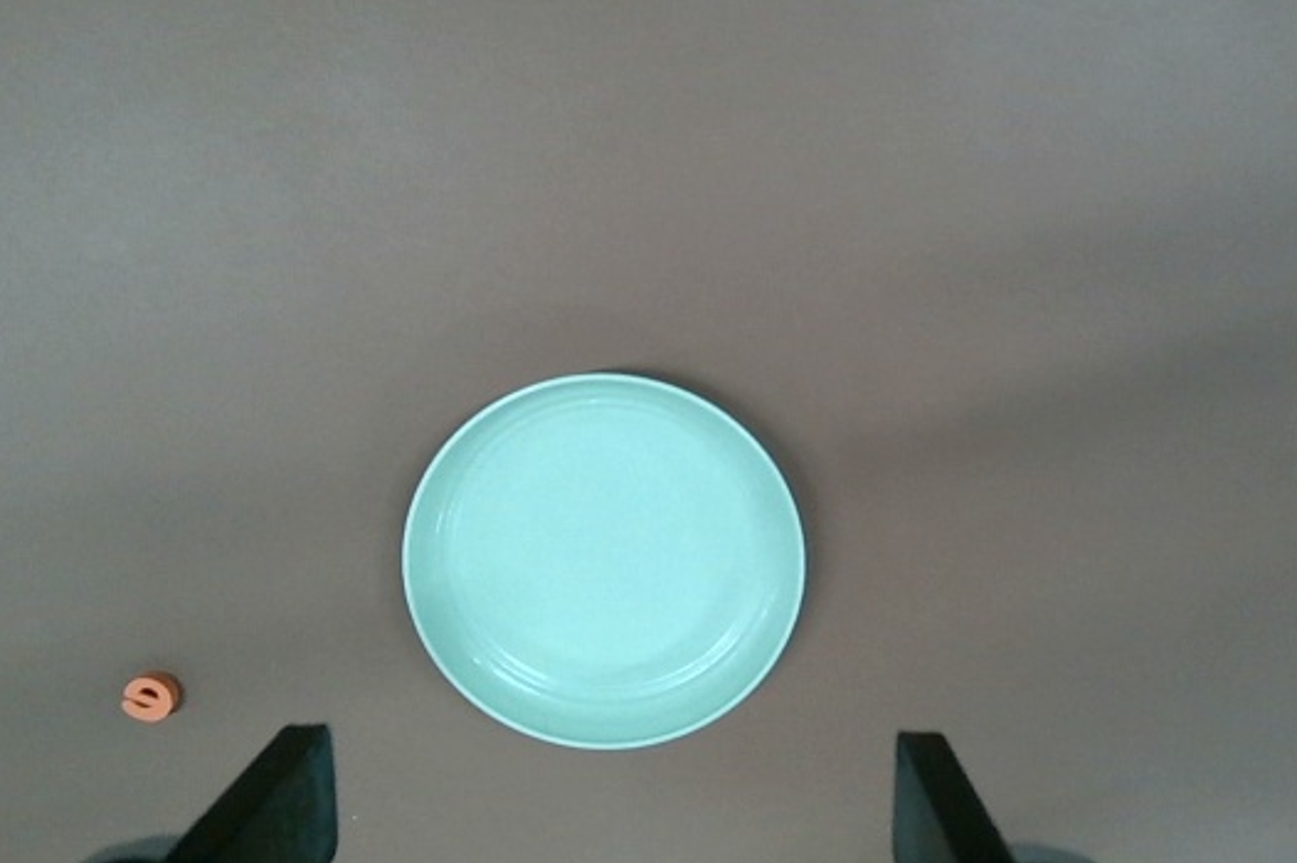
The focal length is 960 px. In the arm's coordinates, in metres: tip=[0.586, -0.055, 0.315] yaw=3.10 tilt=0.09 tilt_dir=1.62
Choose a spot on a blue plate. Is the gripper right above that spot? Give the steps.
Blue plate: at (607, 551)
Spot straight below the gripper: (652, 401)
Offset right in the picture ≈ -0.024 m
Offset up in the picture ≈ -0.080 m
Picture right, in the arm's axes = (cos(yaw), sin(yaw)) = (cos(3.10), sin(3.10)) = (-0.999, 0.042)
Picture up, in the arm's axes = (-sin(yaw), cos(yaw)) = (-0.042, -0.999)
Move = offset right · picture right + offset up · picture up = -0.024 · (-0.999, 0.042) + (-0.080) · (-0.042, -0.999) = (0.027, 0.079) m
Goal = tip + move = (0.586, -0.055) + (0.027, 0.079) = (0.613, 0.024) m
Distance to move = √(0.027² + 0.079²) = 0.083 m
Lined up (within 0.02 m)? 0.083 ≥ 0.02, so no
